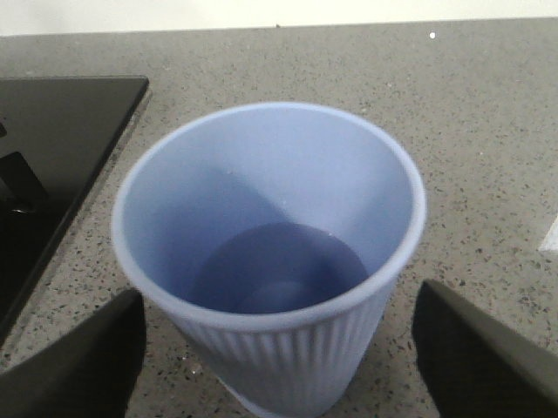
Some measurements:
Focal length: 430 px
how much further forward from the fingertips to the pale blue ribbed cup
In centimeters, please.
Around 6.1cm to go.
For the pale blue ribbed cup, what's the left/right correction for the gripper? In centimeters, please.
Approximately 0.4cm left.
